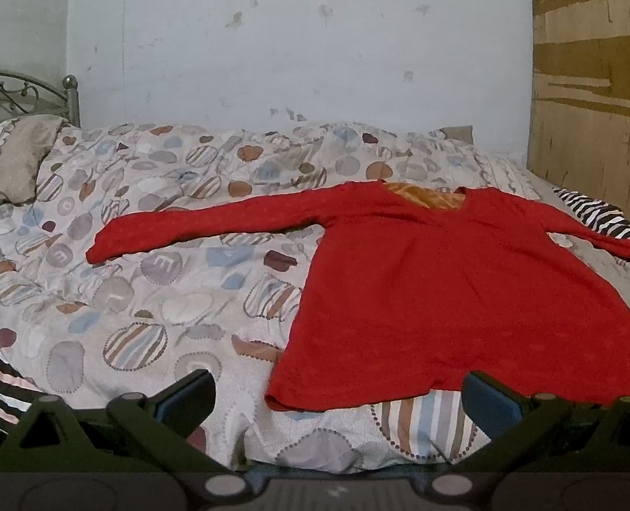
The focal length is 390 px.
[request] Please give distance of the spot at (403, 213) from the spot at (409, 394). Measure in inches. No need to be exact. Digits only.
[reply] 16
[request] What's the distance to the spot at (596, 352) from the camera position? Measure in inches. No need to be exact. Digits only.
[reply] 11
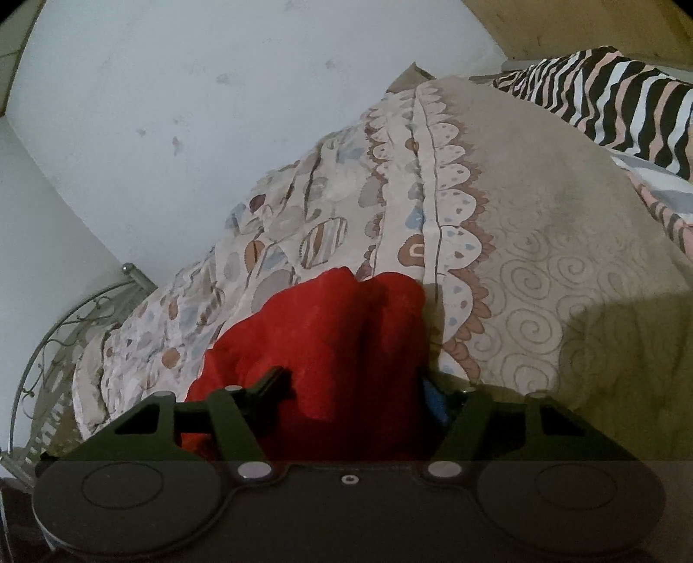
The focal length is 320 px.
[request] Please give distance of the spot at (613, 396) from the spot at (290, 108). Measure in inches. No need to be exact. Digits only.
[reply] 56
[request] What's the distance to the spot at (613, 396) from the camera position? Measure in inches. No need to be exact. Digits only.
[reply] 3
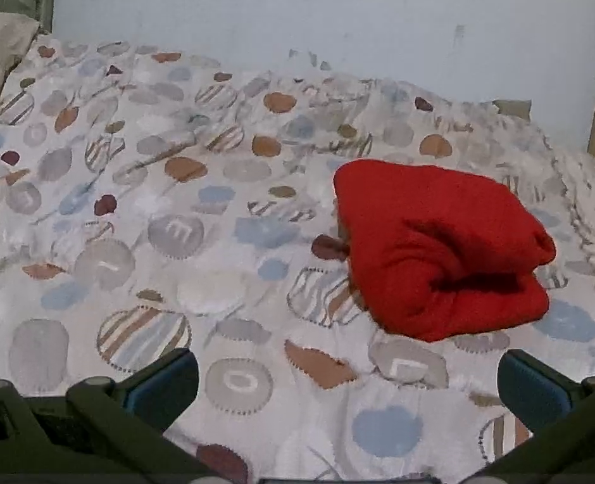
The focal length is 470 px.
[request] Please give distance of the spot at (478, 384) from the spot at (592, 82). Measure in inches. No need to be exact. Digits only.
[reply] 68
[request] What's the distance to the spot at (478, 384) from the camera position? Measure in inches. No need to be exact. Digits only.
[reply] 13
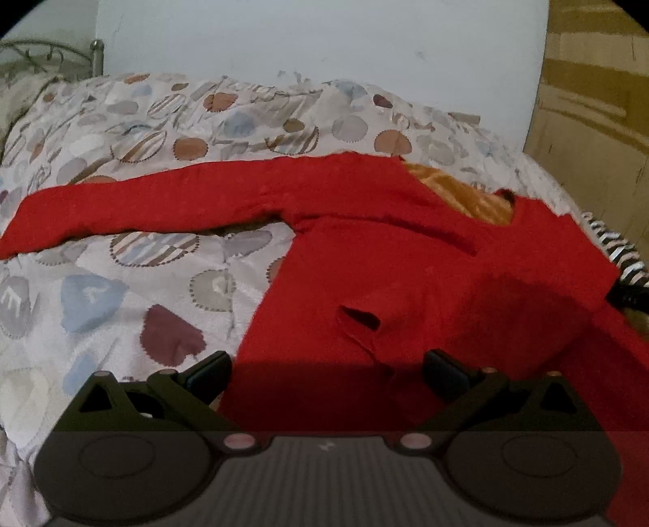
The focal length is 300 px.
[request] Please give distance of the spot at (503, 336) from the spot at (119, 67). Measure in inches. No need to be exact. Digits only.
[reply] 76
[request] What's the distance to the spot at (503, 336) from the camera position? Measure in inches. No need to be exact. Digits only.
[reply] 7
